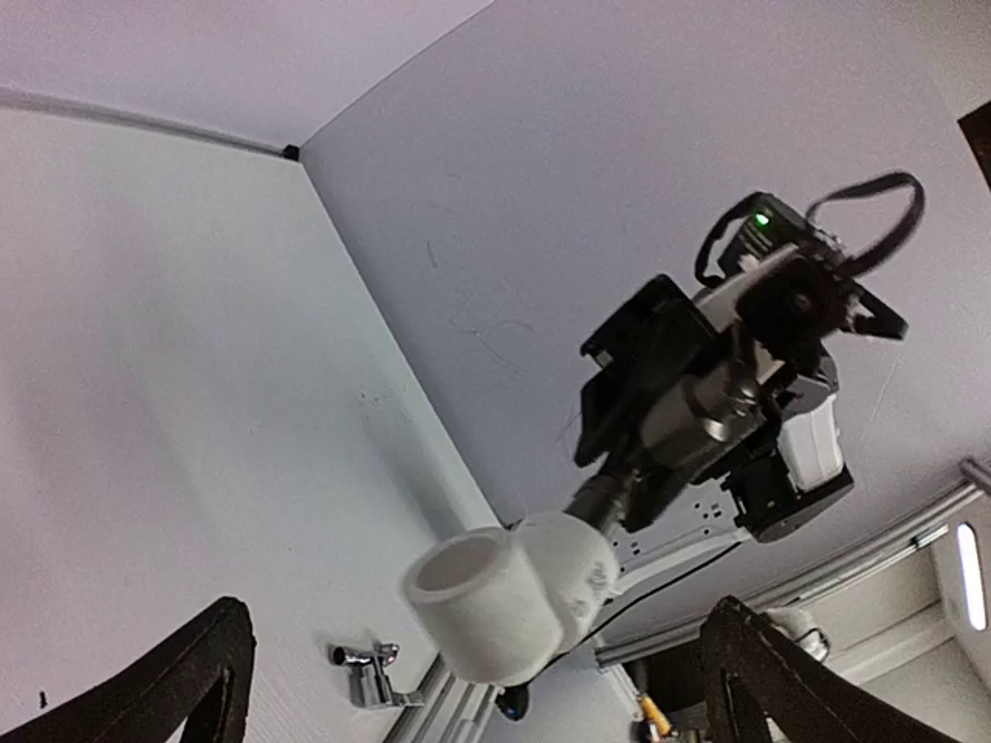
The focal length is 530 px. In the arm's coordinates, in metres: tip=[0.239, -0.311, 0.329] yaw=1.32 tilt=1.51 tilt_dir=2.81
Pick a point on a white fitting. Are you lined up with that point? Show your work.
White fitting: at (476, 596)
Going straight down, the gripper lands at: (61, 720)
Gap right in the picture ≈ 0.013 m
Gap up in the picture ≈ 0.019 m
Picture right, in the arm's axes = (cos(yaw), sin(yaw)) = (cos(1.32), sin(1.32)) = (0.248, 0.969)
Picture up, in the arm's axes = (-sin(yaw), cos(yaw)) = (-0.969, 0.248)
Move = gap right · picture right + gap up · picture up = 0.013 · (0.248, 0.969) + 0.019 · (-0.969, 0.248) = (-0.015, 0.017) m
New position = tip + move = (0.239, -0.311) + (-0.015, 0.017) = (0.224, -0.294) m
Length of the move = √((-0.015)² + 0.017²) = 0.023 m
Lined up (within 0.02 m)? 0.023 ≥ 0.02, so no
